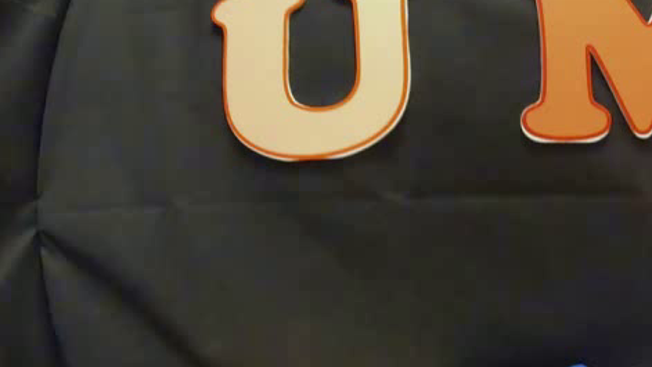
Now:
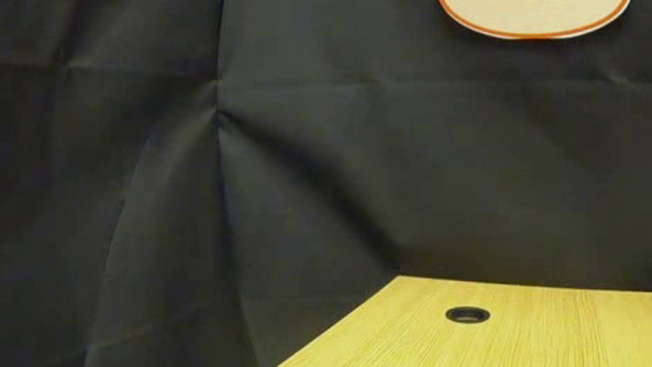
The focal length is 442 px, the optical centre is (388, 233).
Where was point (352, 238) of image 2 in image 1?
[165, 350]
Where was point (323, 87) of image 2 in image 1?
[126, 207]
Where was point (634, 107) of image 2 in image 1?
[411, 220]
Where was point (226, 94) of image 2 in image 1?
[45, 215]
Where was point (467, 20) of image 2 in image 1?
[250, 141]
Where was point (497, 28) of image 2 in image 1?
[277, 149]
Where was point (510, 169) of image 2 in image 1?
[293, 286]
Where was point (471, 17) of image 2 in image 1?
[253, 138]
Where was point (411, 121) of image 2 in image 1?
[202, 240]
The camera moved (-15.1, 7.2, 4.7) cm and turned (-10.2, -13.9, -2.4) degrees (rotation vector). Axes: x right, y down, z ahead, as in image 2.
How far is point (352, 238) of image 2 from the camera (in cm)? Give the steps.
Match in image 1: (165, 350)
Lens distortion: too large to triangulate
Depth by eye: about 68.7 cm
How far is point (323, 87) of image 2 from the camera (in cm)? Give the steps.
Match in image 1: (126, 207)
Lens distortion: too large to triangulate
Depth by eye: about 61.6 cm
